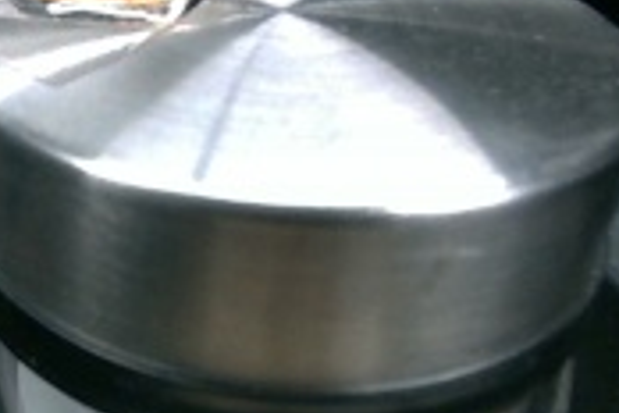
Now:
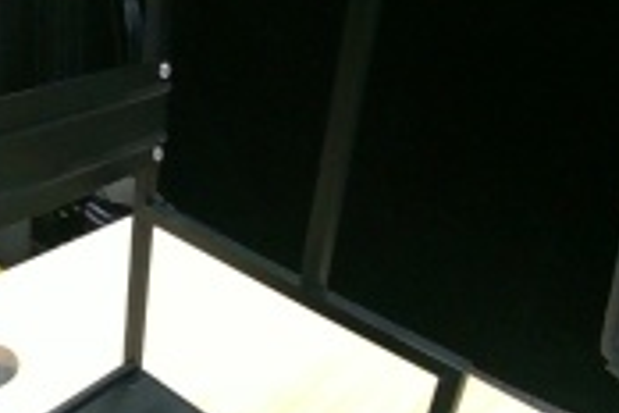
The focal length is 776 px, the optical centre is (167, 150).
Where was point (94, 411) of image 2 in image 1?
out of view
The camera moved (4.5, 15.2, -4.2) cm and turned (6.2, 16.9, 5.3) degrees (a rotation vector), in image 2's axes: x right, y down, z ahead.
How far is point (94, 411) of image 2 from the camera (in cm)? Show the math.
Match in image 1: out of view, so can't triangulate
Depth by eye ~ 44.9 cm
